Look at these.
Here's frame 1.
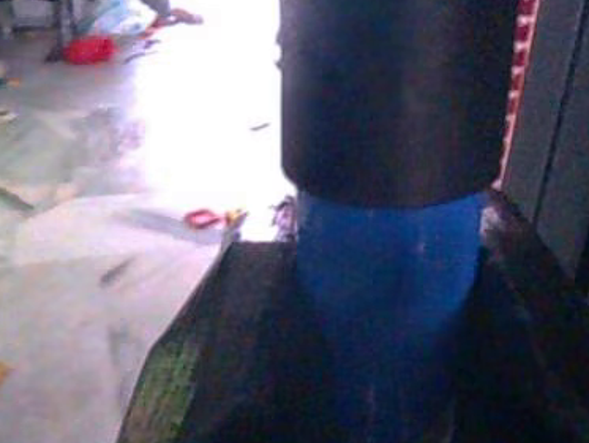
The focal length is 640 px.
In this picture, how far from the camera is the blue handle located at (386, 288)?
2.6 in
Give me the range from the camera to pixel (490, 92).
2.5 in
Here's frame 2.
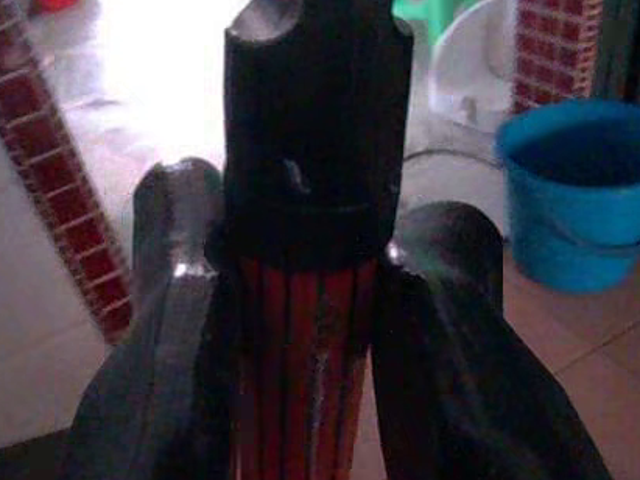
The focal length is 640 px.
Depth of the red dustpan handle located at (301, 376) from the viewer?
3.6 in
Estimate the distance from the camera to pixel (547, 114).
44.4 in
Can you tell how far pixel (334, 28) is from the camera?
2.5 in
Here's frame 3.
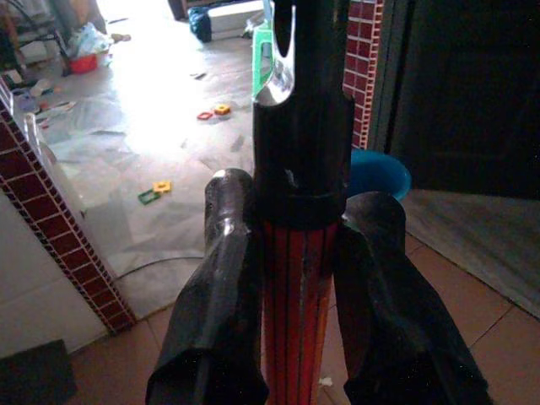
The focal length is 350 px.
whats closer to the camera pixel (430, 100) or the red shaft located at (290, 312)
the red shaft located at (290, 312)
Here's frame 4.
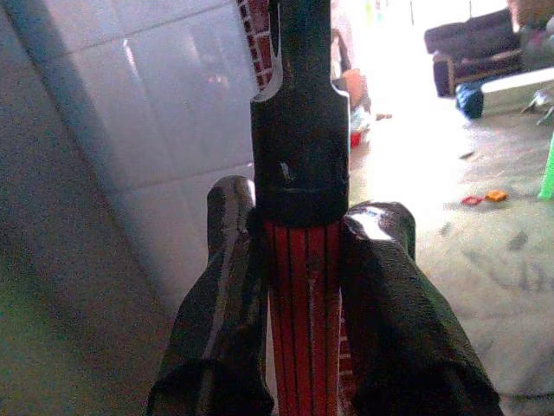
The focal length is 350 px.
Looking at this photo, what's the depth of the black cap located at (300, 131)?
2.9 in
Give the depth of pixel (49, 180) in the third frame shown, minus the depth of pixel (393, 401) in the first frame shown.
22.8 in
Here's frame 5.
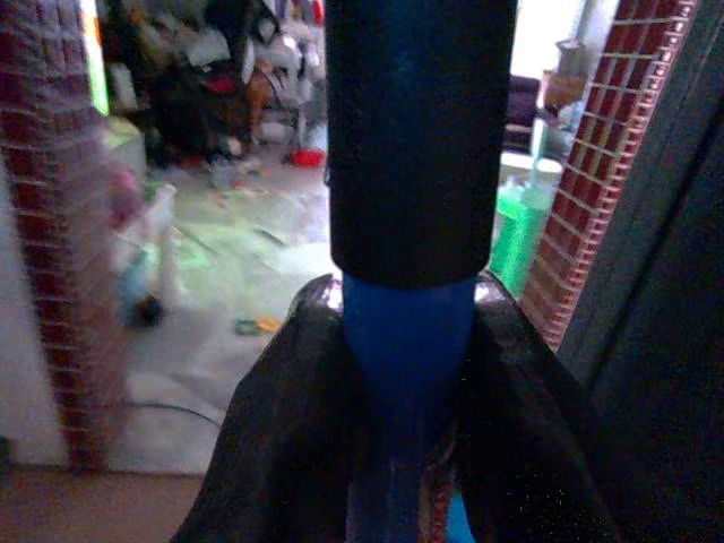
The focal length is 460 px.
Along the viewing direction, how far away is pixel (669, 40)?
26.4 in
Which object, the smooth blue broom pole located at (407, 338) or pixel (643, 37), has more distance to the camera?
pixel (643, 37)
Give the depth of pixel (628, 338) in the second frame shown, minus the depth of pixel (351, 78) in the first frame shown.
38.4 in
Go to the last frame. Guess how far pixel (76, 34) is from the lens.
28.6 in
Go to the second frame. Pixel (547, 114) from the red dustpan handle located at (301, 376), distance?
44.6 in
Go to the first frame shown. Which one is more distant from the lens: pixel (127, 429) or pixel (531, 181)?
pixel (531, 181)
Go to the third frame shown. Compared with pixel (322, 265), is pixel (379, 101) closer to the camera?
no
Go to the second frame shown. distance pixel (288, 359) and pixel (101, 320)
32.7 in
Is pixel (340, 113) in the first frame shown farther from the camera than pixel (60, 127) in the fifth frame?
no
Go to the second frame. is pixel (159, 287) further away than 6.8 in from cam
no
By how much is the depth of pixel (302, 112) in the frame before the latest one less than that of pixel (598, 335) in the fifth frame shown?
32.2 in
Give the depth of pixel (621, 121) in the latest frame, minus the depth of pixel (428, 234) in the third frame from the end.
-14.5 in
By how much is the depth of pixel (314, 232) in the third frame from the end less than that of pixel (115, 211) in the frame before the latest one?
23.4 in
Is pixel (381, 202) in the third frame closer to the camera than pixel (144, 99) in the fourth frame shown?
yes
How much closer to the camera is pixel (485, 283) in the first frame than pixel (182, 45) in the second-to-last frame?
18.8 in
